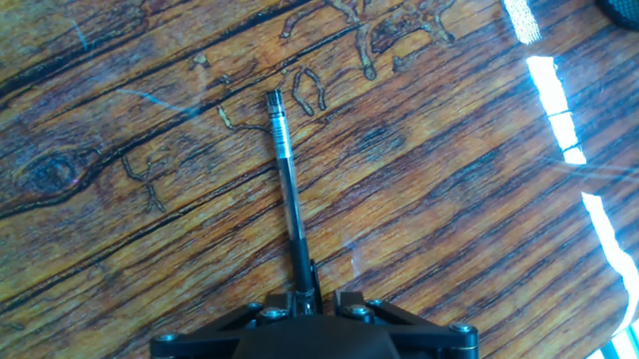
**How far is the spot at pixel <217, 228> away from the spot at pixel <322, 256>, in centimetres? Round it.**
Roughly 6 centimetres

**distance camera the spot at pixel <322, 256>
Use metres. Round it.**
Roughly 0.26 metres

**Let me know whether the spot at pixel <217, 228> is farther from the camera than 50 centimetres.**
No

